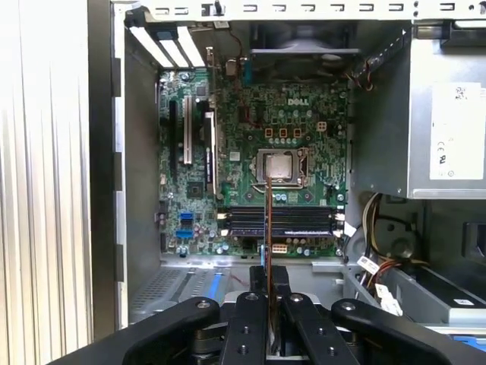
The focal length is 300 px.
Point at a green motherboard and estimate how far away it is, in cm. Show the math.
Pixel: (281, 132)
Endpoints: (159, 161), (345, 166)
Size in the image = √((345 - 159)² + (166 - 161)²) = 186 px
Real size ≈ 24.2 cm
Depth = focal length × real size / size in the image = 300 × 24.2 / 186 = 39.0 cm
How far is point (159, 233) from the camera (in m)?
0.397
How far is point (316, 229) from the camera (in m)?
0.379
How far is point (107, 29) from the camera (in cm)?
23.6
